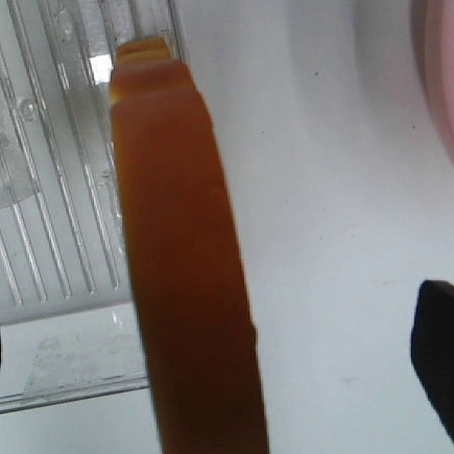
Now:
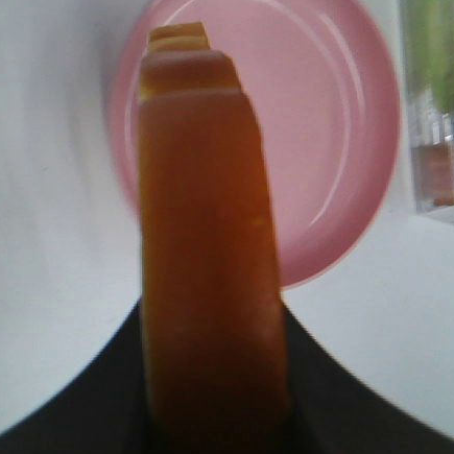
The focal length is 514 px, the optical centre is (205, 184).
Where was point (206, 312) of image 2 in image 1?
moved
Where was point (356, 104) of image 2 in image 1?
out of view
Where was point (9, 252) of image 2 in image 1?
[250, 192]
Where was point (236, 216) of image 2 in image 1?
moved
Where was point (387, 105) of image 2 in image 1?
out of view
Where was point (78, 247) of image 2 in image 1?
[340, 194]
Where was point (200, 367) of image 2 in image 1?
moved
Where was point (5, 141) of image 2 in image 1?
[256, 37]
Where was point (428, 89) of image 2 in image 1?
out of view
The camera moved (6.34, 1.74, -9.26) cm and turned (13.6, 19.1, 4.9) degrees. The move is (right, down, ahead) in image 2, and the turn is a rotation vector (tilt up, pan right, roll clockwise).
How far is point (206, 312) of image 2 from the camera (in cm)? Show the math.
Match in image 1: it moved, so can't triangulate
Estimated depth ≈ 6.7 cm
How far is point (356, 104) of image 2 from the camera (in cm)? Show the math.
Match in image 1: out of view, so can't triangulate
Estimated depth ≈ 37.8 cm
